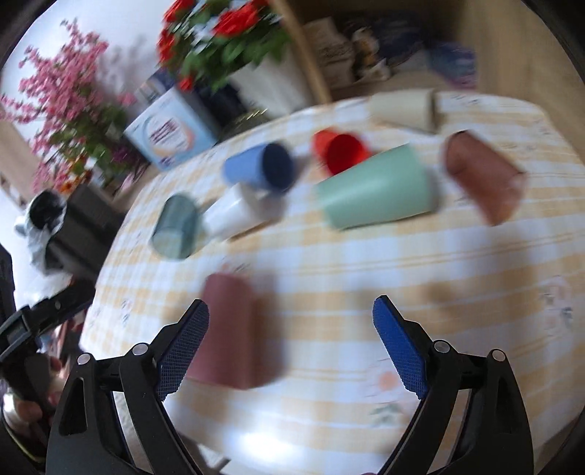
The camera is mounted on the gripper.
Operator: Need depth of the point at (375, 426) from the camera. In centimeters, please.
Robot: 12.9 cm
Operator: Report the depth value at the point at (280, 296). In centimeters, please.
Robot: 23.3 cm
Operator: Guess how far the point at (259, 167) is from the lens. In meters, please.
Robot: 0.272 m
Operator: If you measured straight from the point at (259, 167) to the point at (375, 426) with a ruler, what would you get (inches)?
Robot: 11.9 in
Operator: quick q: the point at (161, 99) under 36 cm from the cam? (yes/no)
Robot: no
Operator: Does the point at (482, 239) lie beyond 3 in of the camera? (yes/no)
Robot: yes
